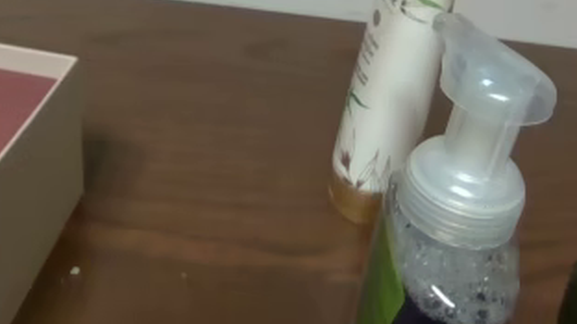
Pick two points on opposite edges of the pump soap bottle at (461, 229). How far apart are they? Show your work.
Real size ≈ 4.6 cm
Edge pixels: (384, 210), (516, 244)
Size in pixels = √((516 - 384)² + (244 - 210)²) = 136 px
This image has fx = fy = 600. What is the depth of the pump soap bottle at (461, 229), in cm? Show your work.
Depth = focal length × real size / size in pixels = 600 × 4.6 / 136 = 20.3 cm
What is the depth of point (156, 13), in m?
0.576
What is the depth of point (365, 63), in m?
0.322
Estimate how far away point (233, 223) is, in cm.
34.9
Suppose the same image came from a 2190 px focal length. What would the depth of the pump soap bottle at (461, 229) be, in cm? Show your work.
Depth = focal length × real size / size in pixels = 2190 × 4.6 / 136 = 74.1 cm
